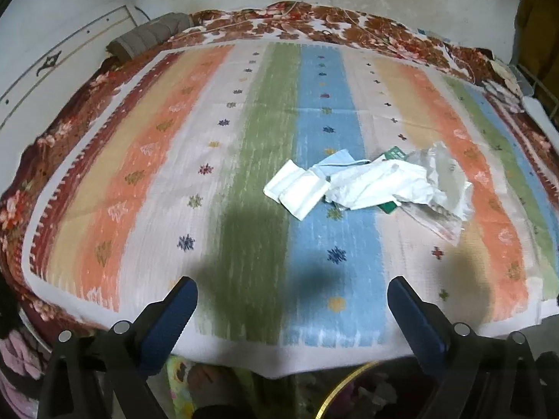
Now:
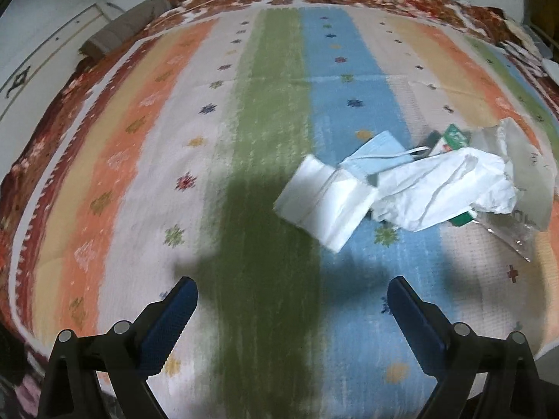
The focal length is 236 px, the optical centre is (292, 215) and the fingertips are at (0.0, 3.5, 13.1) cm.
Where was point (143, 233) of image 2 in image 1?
[170, 198]
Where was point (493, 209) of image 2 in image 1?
[412, 200]
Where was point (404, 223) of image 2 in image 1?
[343, 202]
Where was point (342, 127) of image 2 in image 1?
[315, 145]
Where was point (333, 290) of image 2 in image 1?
[295, 242]
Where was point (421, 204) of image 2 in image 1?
[356, 192]
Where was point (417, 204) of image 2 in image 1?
[353, 192]
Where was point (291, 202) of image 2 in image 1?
[275, 187]
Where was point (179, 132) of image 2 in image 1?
[201, 136]
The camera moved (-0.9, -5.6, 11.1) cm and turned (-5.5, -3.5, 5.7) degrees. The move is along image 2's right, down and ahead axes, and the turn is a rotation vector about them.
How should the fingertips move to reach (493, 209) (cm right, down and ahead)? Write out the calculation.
Same point in image 1: (412, 200)
Lens distortion: too large to triangulate
Depth ≈ 15.0 cm
Right of the camera ≈ 17.5 cm
Down from the camera ≈ -0.5 cm
Offset = (right, down, depth) − fingertips = (17.5, -0.5, 15.0) − (0.0, 3.5, 13.1) = (17.5, -4.0, 1.9) cm
Between the fingers? no
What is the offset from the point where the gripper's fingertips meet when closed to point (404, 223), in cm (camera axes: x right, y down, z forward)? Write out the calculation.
Same point in image 1: (343, 202)
Lens distortion: small
Without the rotation = (343, 202) rotated by (5.5, 3.5, -5.7) degrees = (356, 173)
Shift in y = 173 − 223 = -50 px
Pixels from centre = 173 − 215 = -42 px
Depth = (focal length × move down − pixels from centre × move ahead) ÷ shift = (236 × (-5.6) − (-42) × 11.1) ÷ (-50) = (-1321.6 − (-466.2)) ÷ (-50) = -855.4 ÷ (-50) = 17.1 cm
Right of the camera ≈ 8.8 cm
Down from the camera ≈ 0.6 cm
Offset = (right, down, depth) − fingertips = (8.8, 0.6, 17.1) − (0.0, 3.5, 13.1) = (8.8, -2.9, 4.0) cm
Between the fingers? no
